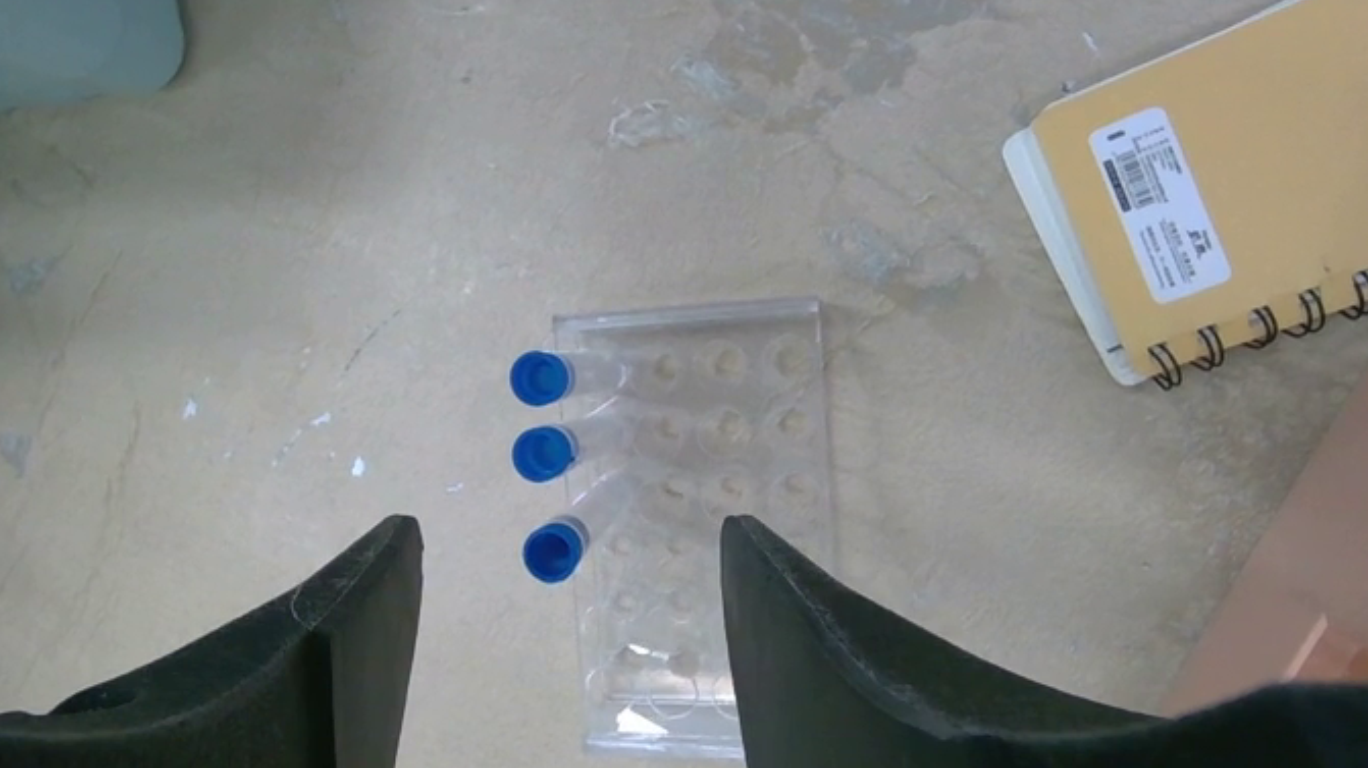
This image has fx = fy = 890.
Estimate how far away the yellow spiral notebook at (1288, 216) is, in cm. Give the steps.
Real size: about 8.0 cm
Edges: (1208, 40), (1334, 316)
Size in the image = sqrt((1334 - 1208)^2 + (316 - 40)^2) = 303 px
Distance from the camera = focal length * real size / size in the image = 890 * 8.0 / 303 = 23.5 cm
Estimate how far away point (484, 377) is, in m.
0.30
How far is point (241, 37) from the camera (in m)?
0.31
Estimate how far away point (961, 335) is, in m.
0.26
